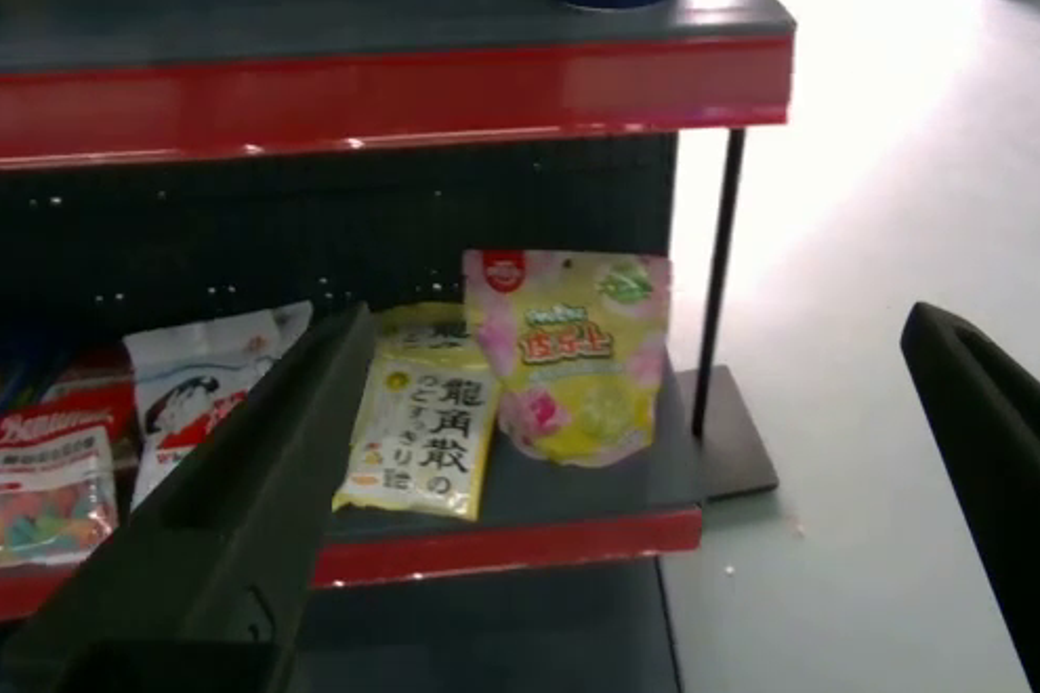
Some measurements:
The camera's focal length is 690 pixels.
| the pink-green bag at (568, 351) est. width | 15.1 centimeters. |
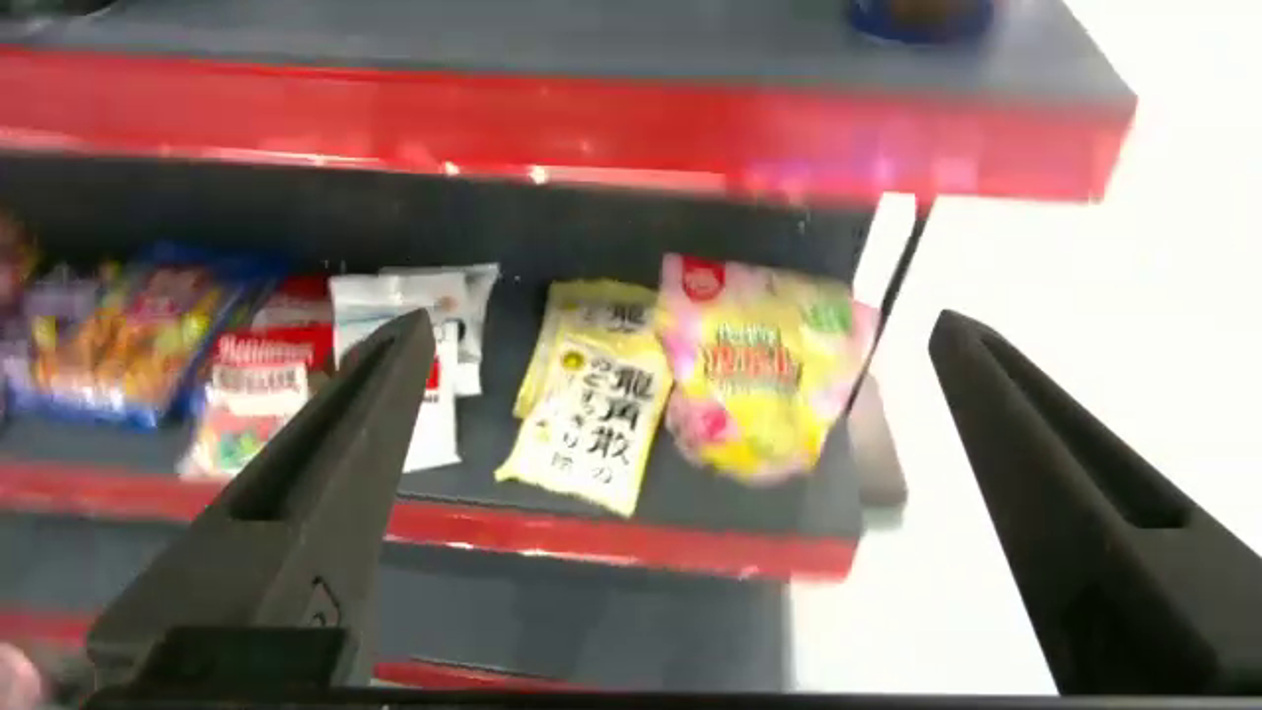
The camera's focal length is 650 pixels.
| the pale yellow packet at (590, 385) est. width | 11.6 centimeters. |
